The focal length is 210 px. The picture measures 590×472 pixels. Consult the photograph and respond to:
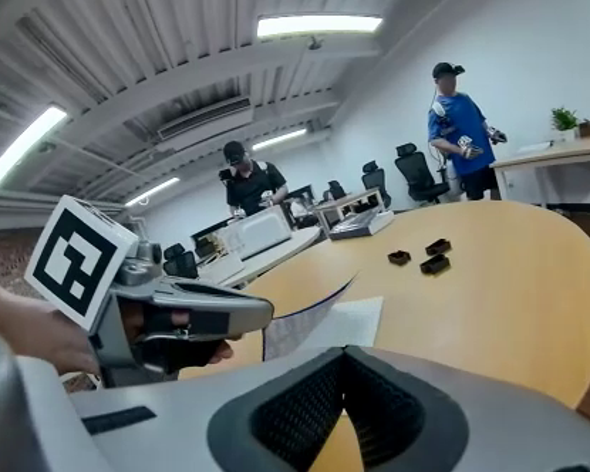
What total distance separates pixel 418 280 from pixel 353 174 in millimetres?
5155

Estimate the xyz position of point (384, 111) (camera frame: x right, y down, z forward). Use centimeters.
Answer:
(140.7, -211.3, 308.5)

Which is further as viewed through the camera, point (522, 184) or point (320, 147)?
point (320, 147)

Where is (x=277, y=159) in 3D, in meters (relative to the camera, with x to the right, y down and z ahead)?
(-0.443, -1.811, 5.077)

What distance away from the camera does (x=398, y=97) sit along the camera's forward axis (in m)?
2.66

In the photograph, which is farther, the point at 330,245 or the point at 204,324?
the point at 330,245

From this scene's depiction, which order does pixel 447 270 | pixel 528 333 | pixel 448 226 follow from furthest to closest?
pixel 448 226
pixel 447 270
pixel 528 333

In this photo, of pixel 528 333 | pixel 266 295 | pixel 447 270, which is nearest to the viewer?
pixel 528 333

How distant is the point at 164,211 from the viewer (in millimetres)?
4857

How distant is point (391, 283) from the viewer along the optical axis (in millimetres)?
383

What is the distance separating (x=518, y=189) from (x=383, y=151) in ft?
8.08

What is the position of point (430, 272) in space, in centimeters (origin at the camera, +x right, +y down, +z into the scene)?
(24.9, 6.9, 34.5)

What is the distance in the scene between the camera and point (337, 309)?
1.266 ft

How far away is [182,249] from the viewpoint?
345.7 centimetres

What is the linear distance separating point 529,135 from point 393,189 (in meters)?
2.66

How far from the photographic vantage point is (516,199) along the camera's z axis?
63.36 inches

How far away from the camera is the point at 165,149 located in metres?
3.20

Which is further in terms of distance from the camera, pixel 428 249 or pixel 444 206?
pixel 444 206

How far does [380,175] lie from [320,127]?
8.267ft

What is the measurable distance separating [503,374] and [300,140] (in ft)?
17.79

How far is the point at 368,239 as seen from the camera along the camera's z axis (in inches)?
28.85

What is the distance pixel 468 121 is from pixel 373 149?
273.8cm

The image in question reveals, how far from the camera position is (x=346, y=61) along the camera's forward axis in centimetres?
307.0
